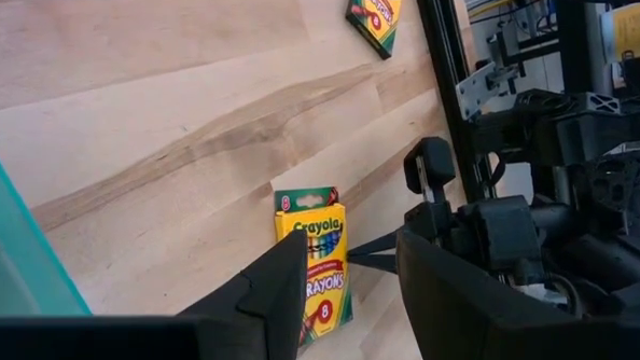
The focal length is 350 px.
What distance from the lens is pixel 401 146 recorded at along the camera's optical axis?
392 millimetres

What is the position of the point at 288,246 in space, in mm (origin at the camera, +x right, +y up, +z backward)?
(-8, -17, -92)

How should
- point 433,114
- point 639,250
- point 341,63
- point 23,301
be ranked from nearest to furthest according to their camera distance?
1. point 23,301
2. point 639,250
3. point 341,63
4. point 433,114

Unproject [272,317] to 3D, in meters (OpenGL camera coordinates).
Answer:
(-0.009, -0.025, -0.062)

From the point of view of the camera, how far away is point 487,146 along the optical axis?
0.47 meters

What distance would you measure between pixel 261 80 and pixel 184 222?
116 millimetres

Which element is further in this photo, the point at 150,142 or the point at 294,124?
the point at 294,124

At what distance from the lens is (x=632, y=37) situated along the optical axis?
27.12 inches

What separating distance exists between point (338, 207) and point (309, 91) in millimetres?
100

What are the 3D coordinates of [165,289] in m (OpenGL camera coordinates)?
(-0.087, -0.062, -0.195)

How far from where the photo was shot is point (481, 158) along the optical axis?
50.6cm

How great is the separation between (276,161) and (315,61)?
0.325 feet

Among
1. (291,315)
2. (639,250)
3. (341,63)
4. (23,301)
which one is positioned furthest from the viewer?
(341,63)

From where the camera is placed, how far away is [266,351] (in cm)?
6.0

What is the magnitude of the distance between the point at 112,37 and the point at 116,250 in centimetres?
11.2

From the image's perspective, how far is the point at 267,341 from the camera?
0.06 metres

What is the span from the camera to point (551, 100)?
0.41 meters

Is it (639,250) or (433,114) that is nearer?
(639,250)

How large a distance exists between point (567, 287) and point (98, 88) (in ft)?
1.06

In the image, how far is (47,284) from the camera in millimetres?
157

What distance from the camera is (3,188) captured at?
0.487ft

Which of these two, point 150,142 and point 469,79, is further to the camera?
point 469,79

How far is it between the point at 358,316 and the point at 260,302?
275 millimetres
